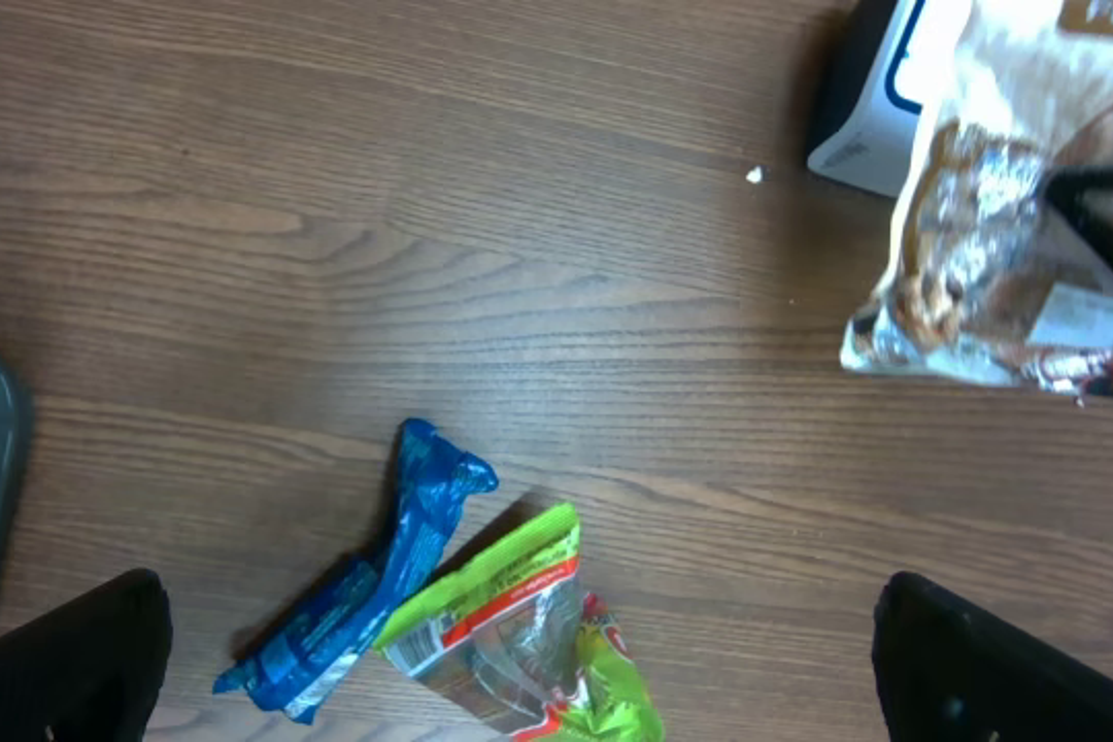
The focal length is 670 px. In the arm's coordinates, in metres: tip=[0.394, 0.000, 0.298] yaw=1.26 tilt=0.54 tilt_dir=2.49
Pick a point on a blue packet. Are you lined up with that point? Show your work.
Blue packet: pixel (295, 666)
Where the gripper would land: (413, 458)
Gap right in the picture ≈ -0.058 m
Gap up in the picture ≈ -0.106 m
Picture right, in the arm's axes = (cos(yaw), sin(yaw)) = (cos(1.26), sin(1.26)) = (0.306, 0.952)
Picture up, in the arm's axes = (-sin(yaw), cos(yaw)) = (-0.952, 0.306)
Move = gap right * picture right + gap up * picture up = -0.058 * (0.306, 0.952) + (-0.106) * (-0.952, 0.306) = (0.083, -0.088) m
Target = tip + move = (0.394, 0.000) + (0.083, -0.088) = (0.477, -0.088) m
Distance to move = sqrt(0.083^2 + (-0.088)^2) = 0.121 m
Lined up (within 0.02 m)? 0.121 >= 0.02, so no
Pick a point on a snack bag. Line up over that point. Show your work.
Snack bag: pixel (497, 637)
Where the gripper would land: (413, 458)
Gap right in the picture ≈ 0.044 m
Gap up in the picture ≈ -0.090 m
Picture right, in the arm's axes = (cos(yaw), sin(yaw)) = (cos(1.26), sin(1.26)) = (0.306, 0.952)
Picture up, in the arm's axes = (-sin(yaw), cos(yaw)) = (-0.952, 0.306)
Move = gap right * picture right + gap up * picture up = 0.044 * (0.306, 0.952) + (-0.090) * (-0.952, 0.306) = (0.099, 0.014) m
Target = tip + move = (0.394, 0.000) + (0.099, 0.014) = (0.493, 0.014) m
Distance to move = sqrt(0.099^2 + 0.014^2) = 0.100 m
Lined up before moving (within 0.02 m)? 0.100 >= 0.02, so no
